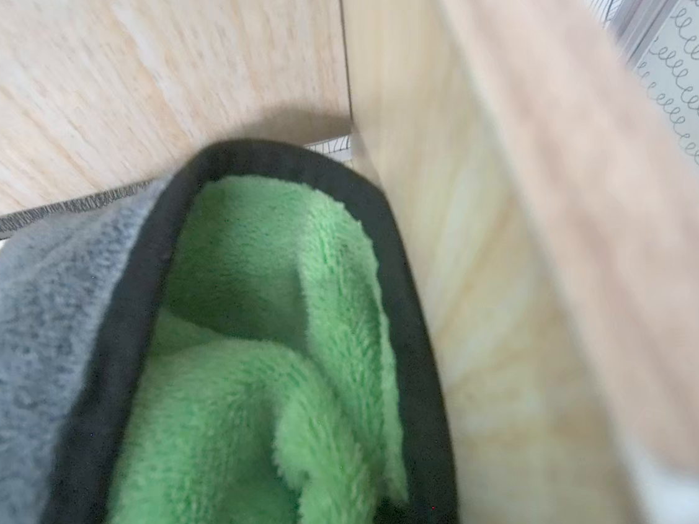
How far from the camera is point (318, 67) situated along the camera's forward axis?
0.322 feet

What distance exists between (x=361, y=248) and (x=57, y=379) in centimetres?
5.8

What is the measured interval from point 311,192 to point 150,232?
33 mm

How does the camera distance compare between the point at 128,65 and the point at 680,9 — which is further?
the point at 680,9

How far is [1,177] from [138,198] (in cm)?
5.9

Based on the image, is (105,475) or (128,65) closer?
(105,475)

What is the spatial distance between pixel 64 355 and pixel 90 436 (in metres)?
0.013

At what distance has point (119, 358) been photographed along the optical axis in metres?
0.070

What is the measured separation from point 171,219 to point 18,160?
0.188ft

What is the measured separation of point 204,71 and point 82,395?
0.067 m

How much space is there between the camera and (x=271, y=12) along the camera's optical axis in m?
0.087

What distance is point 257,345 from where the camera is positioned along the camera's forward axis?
82 millimetres

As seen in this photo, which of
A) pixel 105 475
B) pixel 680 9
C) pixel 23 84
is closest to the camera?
pixel 105 475

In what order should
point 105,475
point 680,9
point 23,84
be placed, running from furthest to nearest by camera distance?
point 680,9
point 23,84
point 105,475

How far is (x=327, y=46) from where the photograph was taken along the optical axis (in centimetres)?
9.4

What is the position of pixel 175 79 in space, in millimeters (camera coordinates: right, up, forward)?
(-39, 38, 94)

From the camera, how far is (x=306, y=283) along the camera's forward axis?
89 mm

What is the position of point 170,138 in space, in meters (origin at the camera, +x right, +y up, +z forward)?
(-0.046, 0.029, 0.107)

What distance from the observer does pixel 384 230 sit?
0.089m

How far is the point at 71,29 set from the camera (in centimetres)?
8.1

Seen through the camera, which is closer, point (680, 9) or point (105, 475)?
point (105, 475)

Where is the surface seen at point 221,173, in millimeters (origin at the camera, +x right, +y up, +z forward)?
(-26, 17, 86)

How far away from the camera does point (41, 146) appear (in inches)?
4.04
